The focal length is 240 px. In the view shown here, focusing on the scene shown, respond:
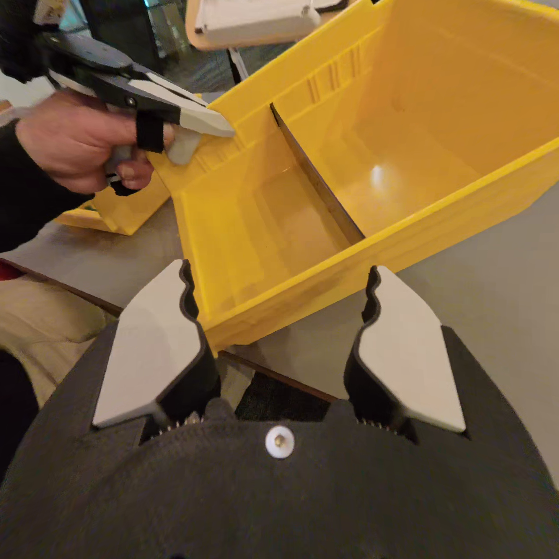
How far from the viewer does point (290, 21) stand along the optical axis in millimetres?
348

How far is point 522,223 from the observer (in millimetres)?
268

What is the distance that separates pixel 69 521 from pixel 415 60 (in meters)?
0.337

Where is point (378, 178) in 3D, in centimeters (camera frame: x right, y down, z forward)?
(9.8, -10.1, 23.6)

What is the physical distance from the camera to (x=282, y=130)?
0.254 m

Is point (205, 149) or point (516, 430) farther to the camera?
point (205, 149)

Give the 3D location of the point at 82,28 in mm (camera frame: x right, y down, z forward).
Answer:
(-3141, -4004, 3788)

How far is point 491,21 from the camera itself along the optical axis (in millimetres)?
154

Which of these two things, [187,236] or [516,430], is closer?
[516,430]

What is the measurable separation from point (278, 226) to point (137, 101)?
0.509 ft

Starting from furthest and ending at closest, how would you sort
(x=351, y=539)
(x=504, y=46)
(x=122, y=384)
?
(x=504, y=46) > (x=122, y=384) > (x=351, y=539)

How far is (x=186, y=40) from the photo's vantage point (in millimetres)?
4754

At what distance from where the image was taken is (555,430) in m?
0.162

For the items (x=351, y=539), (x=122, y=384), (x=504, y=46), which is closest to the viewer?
(x=351, y=539)

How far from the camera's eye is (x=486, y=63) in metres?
0.166

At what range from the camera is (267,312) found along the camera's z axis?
153mm

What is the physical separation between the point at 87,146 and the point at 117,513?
27.6 cm

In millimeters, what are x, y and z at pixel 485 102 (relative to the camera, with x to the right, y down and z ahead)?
(153, -131, 176)

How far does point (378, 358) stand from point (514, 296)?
0.787 ft

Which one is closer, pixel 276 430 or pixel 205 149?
pixel 276 430

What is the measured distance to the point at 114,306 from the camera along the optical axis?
0.995 feet

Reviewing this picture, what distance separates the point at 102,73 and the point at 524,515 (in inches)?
12.18

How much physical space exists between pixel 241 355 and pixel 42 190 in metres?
0.247
